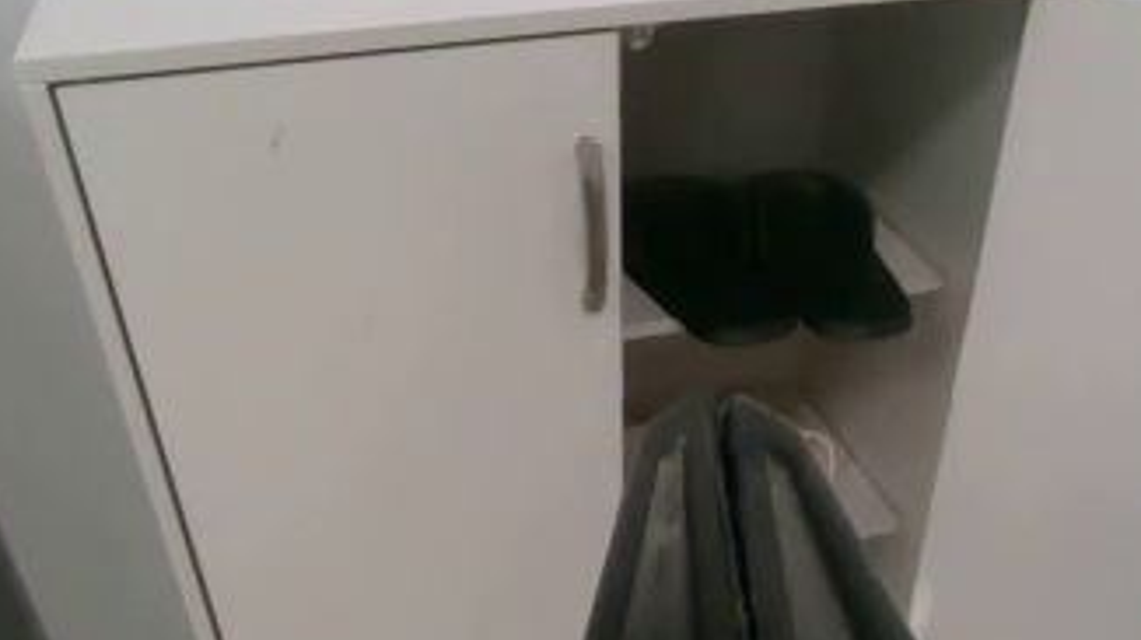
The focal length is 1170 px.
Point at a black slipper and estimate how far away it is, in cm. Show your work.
Location: (687, 260)
Endpoints: (642, 285), (748, 239)
Size in the image = √((748 − 642)² + (285 − 239)²) = 116 px
Real size ≈ 7.3 cm
Distance from the camera = focal length × real size ÷ size in the image = 1170 × 7.3 ÷ 116 = 73.6 cm
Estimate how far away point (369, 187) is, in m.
0.520
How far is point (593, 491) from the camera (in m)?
0.657
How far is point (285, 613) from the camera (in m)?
0.652
